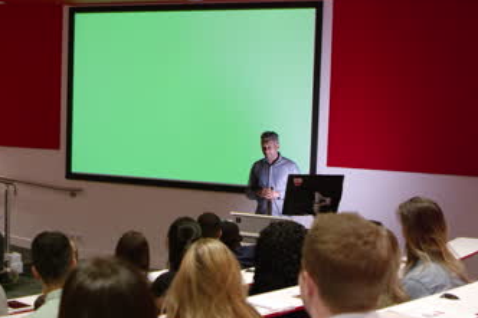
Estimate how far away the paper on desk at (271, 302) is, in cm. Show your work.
Opposite edges: (251, 304), (298, 298)
Real size ≈ 24.2 cm
Size in pixels = √((298 - 251)² + (304 - 298)²) = 47 px
Focal length ≈ 890 px
Distance from the camera = focal length × real size / size in pixels = 890 × 24.2 / 47 = 458.3 cm
